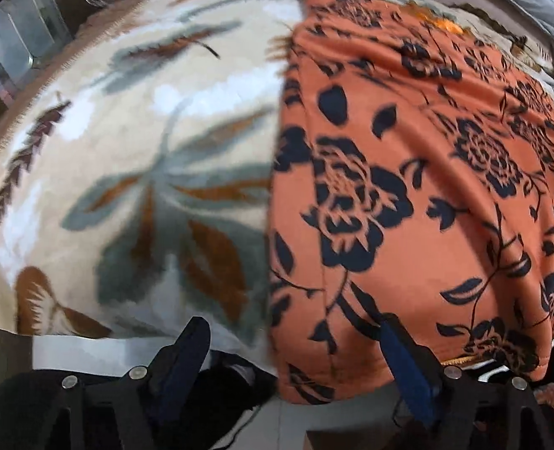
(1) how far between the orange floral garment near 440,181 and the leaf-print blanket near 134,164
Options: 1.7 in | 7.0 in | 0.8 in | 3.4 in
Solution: 7.0 in
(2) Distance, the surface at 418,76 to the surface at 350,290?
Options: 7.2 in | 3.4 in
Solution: 7.2 in
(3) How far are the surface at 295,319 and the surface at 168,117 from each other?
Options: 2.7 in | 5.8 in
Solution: 5.8 in
